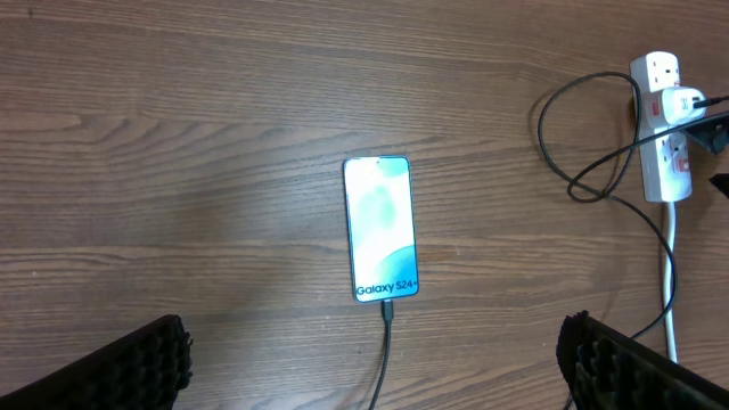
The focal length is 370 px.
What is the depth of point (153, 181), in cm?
35.8
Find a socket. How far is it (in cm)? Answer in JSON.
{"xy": [654, 68], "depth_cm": 50.3}
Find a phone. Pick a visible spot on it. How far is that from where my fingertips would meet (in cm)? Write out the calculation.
Where the fingertips would meet: pixel (361, 336), depth ≈ 9.5 cm
Phone: pixel (383, 254), depth ≈ 41.1 cm
Ahead = object depth − fingertip depth = 41.1 − 9.5 = 31.6 cm
Right of the fingertips ≈ 2.0 cm
Down from the fingertips ≈ 2.0 cm
Straight-line distance = √(ahead² + right² + down²) = √(31.6² + 2.0² + 2.0²) = 31.7 cm
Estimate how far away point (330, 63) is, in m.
0.408
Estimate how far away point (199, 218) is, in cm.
36.8
